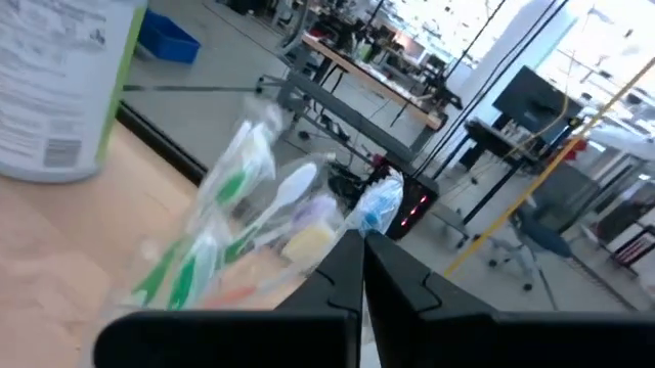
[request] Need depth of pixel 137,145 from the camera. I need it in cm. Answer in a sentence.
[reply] Along the camera's viewing axis, pixel 137,145 is 42.1 cm out.
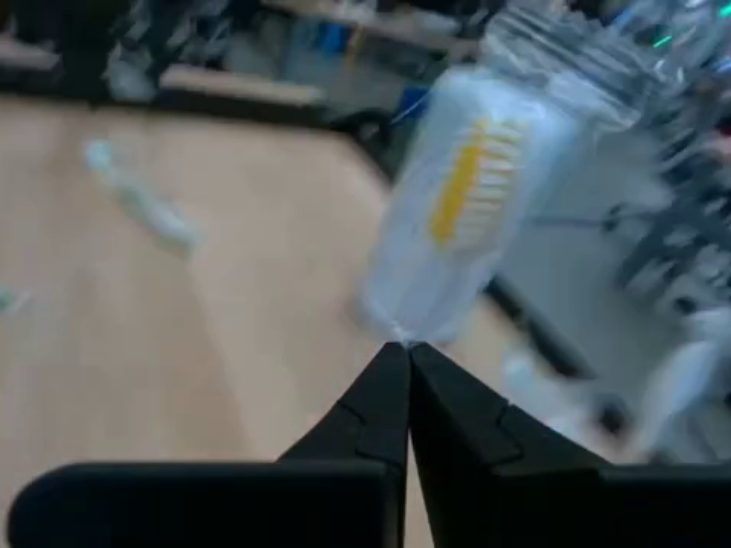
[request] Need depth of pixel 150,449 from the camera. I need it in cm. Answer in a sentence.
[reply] Along the camera's viewing axis, pixel 150,449 is 28.8 cm out.
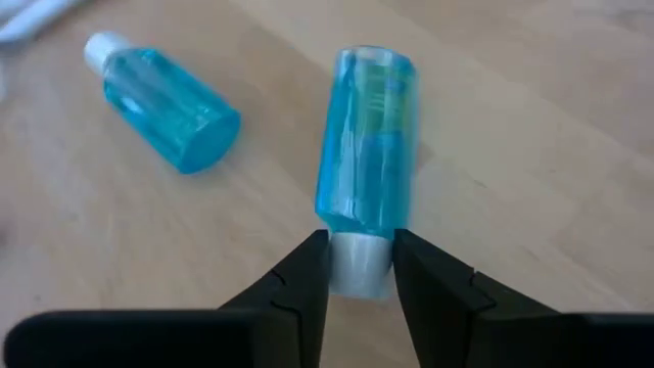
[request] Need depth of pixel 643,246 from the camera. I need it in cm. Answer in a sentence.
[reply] Along the camera's viewing axis, pixel 643,246 is 10.3 cm out.
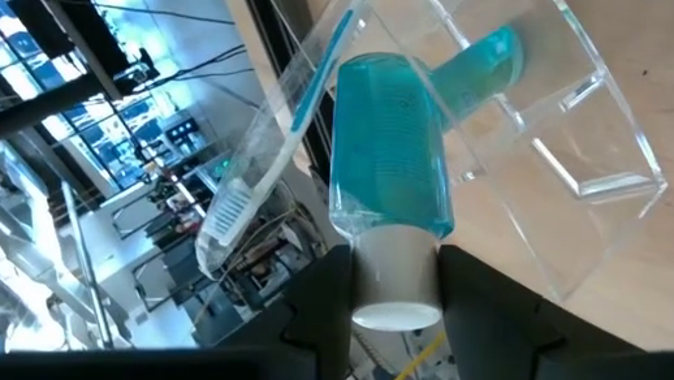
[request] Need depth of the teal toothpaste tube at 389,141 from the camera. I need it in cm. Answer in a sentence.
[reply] Along the camera's viewing axis, the teal toothpaste tube at 389,141 is 11.4 cm out.
